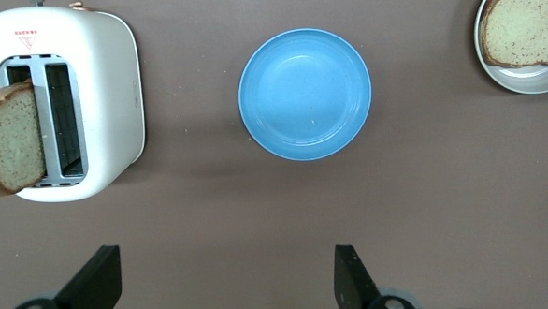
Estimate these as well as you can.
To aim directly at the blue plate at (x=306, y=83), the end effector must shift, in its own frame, up.
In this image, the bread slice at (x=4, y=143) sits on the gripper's left.
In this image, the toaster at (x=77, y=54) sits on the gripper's left.
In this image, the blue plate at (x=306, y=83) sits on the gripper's right.
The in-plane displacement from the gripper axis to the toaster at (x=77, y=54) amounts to 17.9 cm to the left and 10.7 cm up.
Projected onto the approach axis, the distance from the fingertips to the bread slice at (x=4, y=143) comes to 19.0 cm.
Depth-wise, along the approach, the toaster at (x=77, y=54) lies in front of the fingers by 23.5 cm.
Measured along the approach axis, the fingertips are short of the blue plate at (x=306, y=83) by 39.8 cm.
